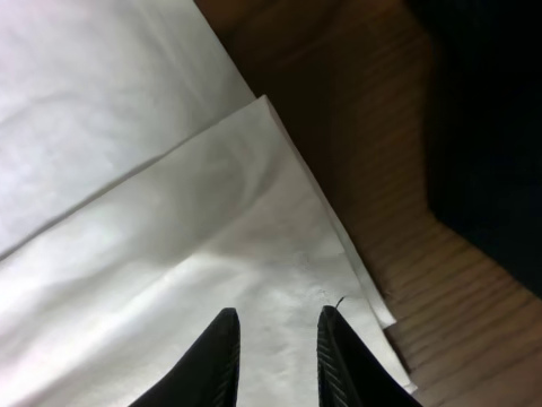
Q: Determine the axial distance between the fingertips and the black garment at pixel (534, 119).
A: 3.4 cm.
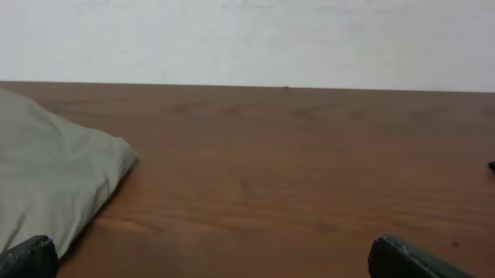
Q: Determine the axial distance between the fingertips and the white cloth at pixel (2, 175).
A: 15.8 cm.
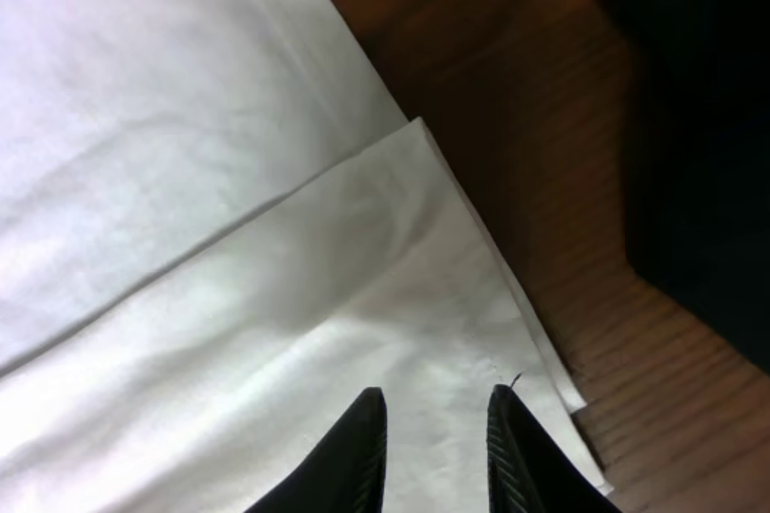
Q: Determine the axial distance between the fingertips and the black garment at pixel (764, 199).
A: 3.9 cm.
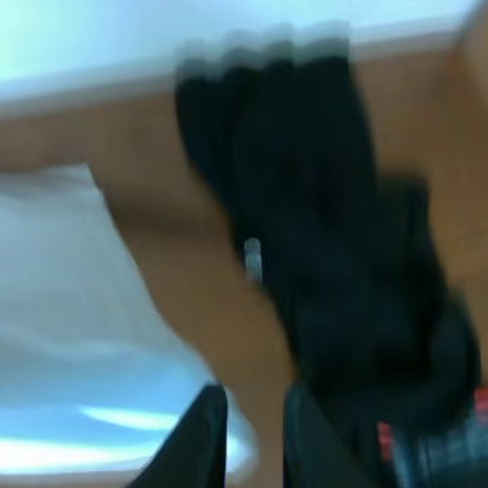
Q: Determine the axial distance between the fingertips and the white cloth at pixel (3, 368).
A: 24.8 cm.
